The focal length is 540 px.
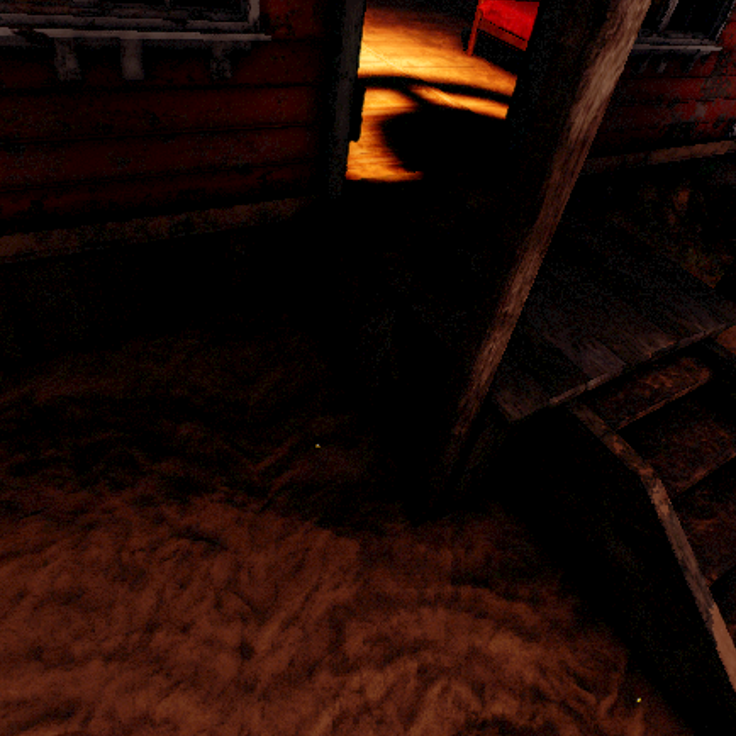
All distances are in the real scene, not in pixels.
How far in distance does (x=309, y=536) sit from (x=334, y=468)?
437mm

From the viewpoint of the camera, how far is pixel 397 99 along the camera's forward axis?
15.8 feet

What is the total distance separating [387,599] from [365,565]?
7.7 inches

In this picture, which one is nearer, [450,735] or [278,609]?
[450,735]

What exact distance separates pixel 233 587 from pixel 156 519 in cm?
52

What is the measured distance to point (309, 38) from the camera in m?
2.75

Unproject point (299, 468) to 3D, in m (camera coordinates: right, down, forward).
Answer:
(-0.37, 0.56, 3.03)

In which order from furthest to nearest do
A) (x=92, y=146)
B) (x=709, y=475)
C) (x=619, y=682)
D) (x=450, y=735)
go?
1. (x=709, y=475)
2. (x=92, y=146)
3. (x=619, y=682)
4. (x=450, y=735)

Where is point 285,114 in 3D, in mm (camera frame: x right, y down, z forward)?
(-442, -1385, 2962)

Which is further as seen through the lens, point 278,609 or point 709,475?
point 709,475

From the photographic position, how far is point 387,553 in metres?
2.77

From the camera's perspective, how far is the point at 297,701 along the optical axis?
222cm

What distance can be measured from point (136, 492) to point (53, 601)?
0.58 metres

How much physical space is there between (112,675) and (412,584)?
132 cm

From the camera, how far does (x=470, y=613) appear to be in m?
2.57

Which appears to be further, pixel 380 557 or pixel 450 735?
pixel 380 557

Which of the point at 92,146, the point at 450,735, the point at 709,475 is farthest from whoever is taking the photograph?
the point at 709,475

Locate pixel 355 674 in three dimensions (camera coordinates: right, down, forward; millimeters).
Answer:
(-48, 1289, 2311)

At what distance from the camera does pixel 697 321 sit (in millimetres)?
2986

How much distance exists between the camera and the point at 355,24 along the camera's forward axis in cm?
271

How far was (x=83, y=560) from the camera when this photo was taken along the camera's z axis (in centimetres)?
254

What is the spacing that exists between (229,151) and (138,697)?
258 cm

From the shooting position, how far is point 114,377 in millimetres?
3335
